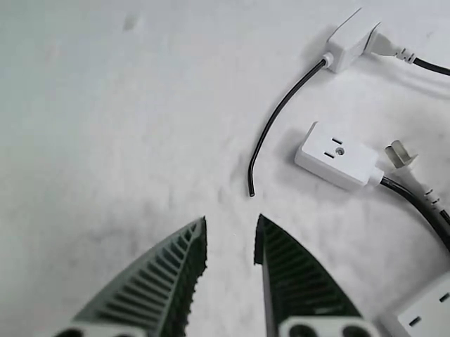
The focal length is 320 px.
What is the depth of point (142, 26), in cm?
30.8
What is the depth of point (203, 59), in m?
0.28
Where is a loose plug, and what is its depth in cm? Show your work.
Position in the image: (399, 153)
Endpoints: (392, 142), (425, 203)
Span in pixels = sqrt((425 - 392)^2 + (203 - 142)^2) = 69 px
Physical span ≈ 4.5 cm
Depth = focal length * physical span / span in pixels = 320 * 4.5 / 69 = 20.9 cm
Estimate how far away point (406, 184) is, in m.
0.22
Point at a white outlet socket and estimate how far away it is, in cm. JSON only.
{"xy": [337, 154], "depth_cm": 21.1}
